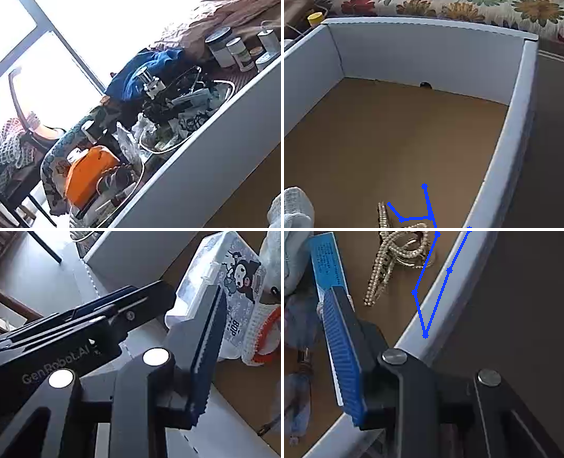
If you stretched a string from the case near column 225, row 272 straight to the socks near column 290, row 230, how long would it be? About 6.7 cm.
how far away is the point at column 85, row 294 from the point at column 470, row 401 About 31.3 cm.
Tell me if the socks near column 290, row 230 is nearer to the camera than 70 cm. Yes.
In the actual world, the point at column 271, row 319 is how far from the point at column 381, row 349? About 17.8 cm.
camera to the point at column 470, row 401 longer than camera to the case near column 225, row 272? No.
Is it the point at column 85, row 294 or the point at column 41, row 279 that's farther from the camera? The point at column 41, row 279.
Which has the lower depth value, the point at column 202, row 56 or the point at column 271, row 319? The point at column 271, row 319.
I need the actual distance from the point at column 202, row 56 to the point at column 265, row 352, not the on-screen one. About 93.6 cm.
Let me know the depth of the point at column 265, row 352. About 25.0 cm.
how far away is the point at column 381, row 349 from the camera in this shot About 8.5 cm.
